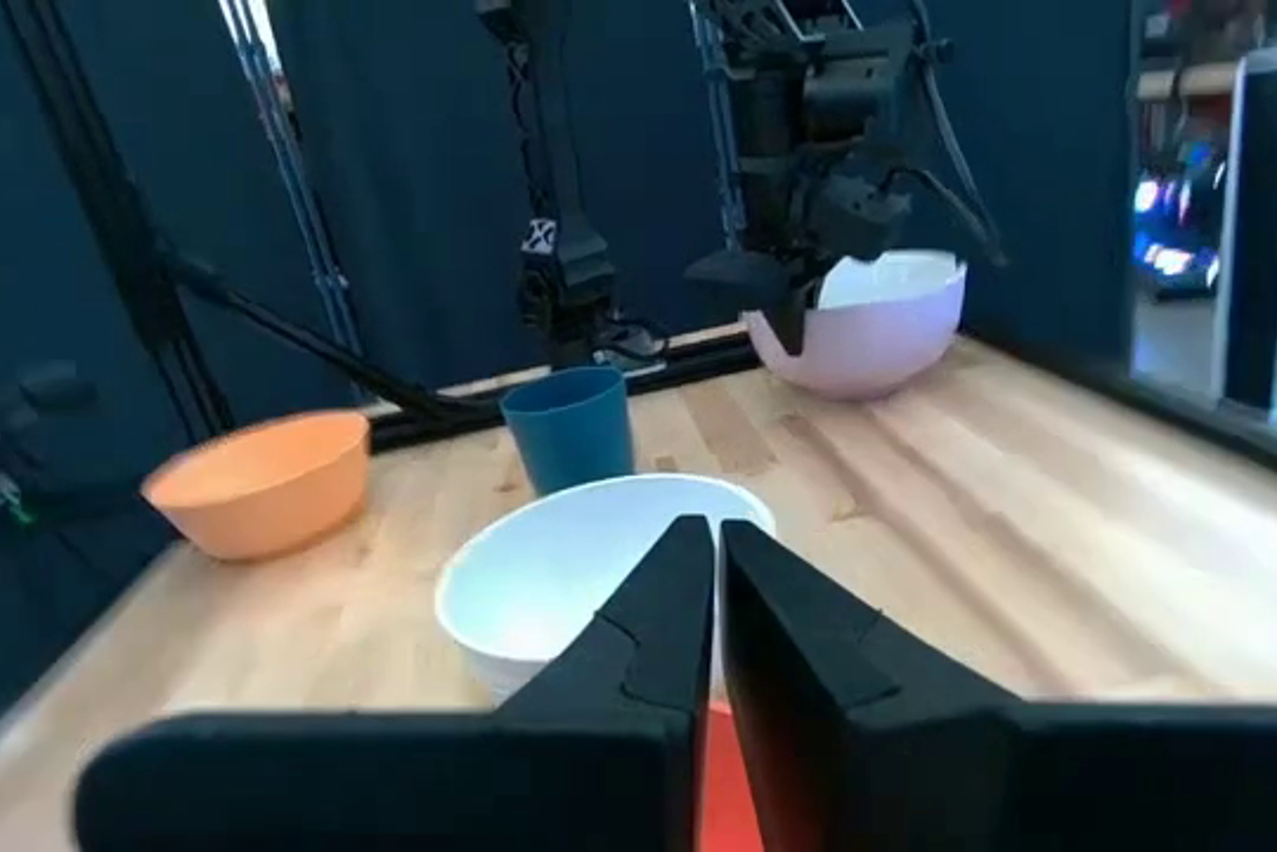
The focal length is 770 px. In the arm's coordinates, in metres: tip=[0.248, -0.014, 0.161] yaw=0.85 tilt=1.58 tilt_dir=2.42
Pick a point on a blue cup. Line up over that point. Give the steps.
Blue cup: at (566, 410)
Spot straight below the gripper: below the picture
Gap right in the picture ≈ -0.080 m
Gap up in the picture ≈ 0.333 m
Picture right, in the arm's axes = (cos(yaw), sin(yaw)) = (cos(0.85), sin(0.85)) = (0.660, 0.751)
Picture up, in the arm's axes = (-sin(yaw), cos(yaw)) = (-0.751, 0.660)
Move = gap right × picture right + gap up × picture up = -0.080 × (0.660, 0.751) + 0.333 × (-0.751, 0.660) = (-0.303, 0.160) m
New position = tip + move = (0.248, -0.014) + (-0.303, 0.160) = (-0.055, 0.146) m
Length of the move = √((-0.303)² + 0.160²) = 0.343 m
Lined up before the move (within 0.02 m)? 0.343 ≥ 0.02, so no
